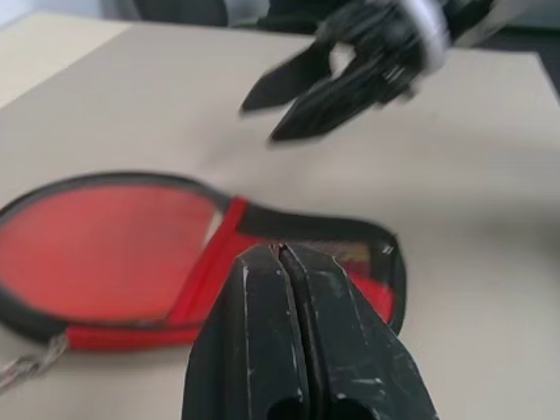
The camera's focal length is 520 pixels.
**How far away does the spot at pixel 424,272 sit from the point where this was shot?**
Roughly 0.347 m.

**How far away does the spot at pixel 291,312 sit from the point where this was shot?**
Roughly 0.072 m.

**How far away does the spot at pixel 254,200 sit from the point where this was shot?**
Roughly 0.422 m.

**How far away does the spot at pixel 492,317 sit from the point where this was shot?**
Roughly 0.317 m.

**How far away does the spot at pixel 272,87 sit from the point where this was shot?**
Roughly 0.343 m.

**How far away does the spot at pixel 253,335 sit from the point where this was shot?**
Roughly 0.067 m.

